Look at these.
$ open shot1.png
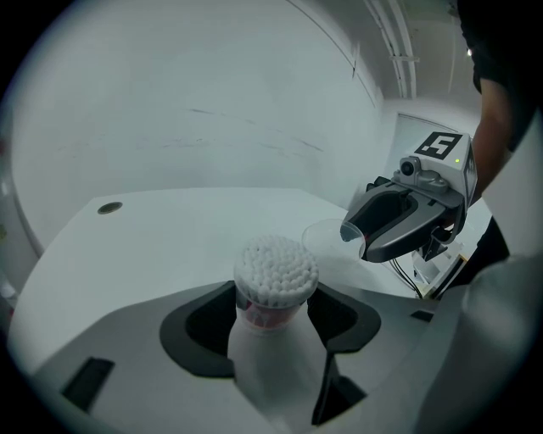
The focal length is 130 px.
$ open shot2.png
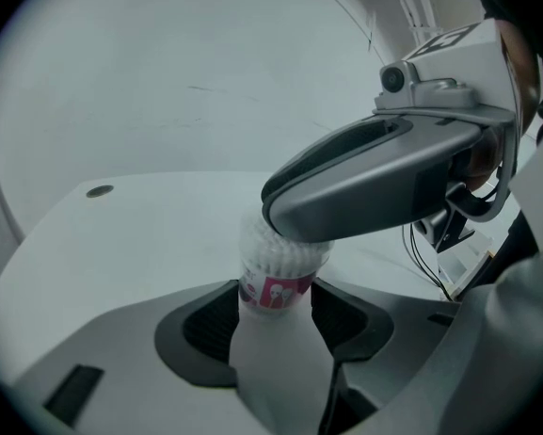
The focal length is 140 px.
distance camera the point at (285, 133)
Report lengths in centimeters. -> 71.6
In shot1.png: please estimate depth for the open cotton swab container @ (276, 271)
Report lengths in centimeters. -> 6.1
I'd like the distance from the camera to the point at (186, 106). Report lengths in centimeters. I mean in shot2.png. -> 42.1
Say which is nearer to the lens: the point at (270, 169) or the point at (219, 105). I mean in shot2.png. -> point at (219, 105)
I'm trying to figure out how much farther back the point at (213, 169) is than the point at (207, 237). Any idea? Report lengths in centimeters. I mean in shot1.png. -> 37.2
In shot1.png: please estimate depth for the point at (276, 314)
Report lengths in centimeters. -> 6.4
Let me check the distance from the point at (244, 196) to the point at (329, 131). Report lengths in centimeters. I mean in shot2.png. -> 92.1
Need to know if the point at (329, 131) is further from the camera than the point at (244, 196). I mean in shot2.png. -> yes
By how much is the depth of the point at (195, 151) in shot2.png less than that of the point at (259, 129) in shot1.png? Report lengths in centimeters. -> 8.2
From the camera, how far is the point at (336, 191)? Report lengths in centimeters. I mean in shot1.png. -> 143.4
